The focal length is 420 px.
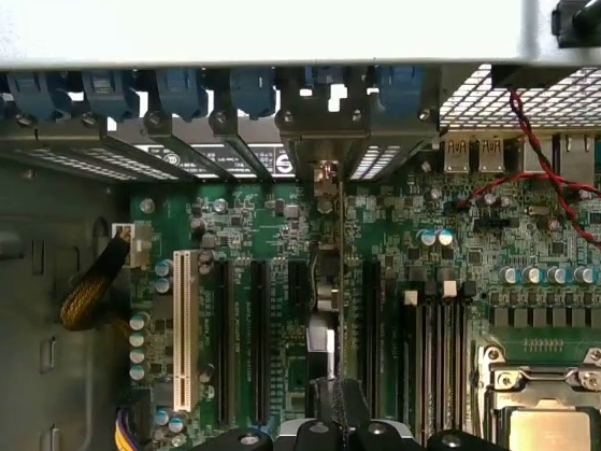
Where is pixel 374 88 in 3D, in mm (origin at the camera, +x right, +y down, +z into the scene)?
(22, -40, 125)

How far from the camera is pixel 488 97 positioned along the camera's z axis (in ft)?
0.507

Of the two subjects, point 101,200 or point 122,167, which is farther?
point 101,200

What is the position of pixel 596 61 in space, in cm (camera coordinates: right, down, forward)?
(6.1, -3.4, 8.6)

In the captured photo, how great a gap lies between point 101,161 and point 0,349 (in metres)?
0.078

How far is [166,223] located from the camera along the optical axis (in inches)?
9.41

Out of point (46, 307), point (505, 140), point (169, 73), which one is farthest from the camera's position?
point (505, 140)

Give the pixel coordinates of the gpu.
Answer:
(327, 279)

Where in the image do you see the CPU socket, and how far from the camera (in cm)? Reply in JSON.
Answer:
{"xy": [546, 424], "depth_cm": 22.1}

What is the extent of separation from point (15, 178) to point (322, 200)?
141mm

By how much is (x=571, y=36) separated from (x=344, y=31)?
46 mm

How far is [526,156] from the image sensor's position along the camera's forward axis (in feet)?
0.674

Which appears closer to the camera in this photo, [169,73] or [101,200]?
[169,73]

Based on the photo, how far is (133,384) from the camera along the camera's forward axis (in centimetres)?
23.5

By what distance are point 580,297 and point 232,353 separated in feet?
0.639

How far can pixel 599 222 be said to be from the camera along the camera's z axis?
229mm

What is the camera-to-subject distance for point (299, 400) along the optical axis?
23.3cm

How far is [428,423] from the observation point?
227 millimetres

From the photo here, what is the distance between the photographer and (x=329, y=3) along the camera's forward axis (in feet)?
0.282
